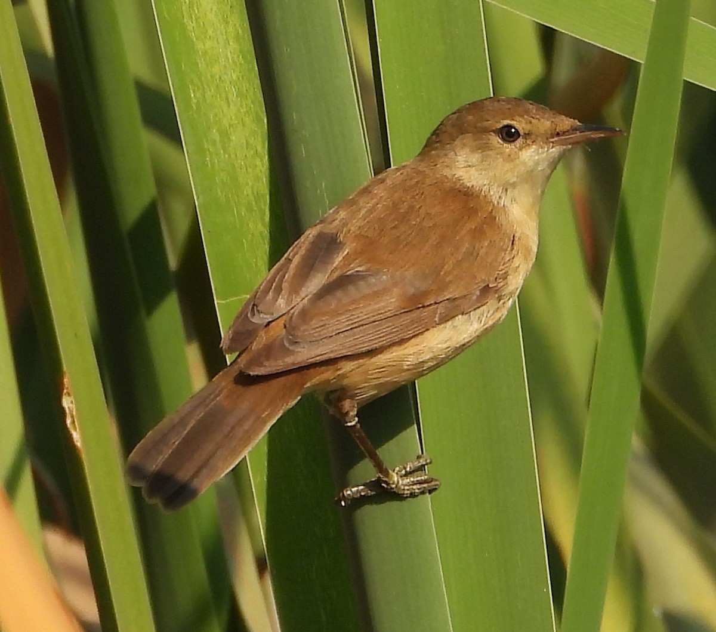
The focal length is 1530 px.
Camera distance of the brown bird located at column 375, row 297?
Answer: Approximately 33.2 cm
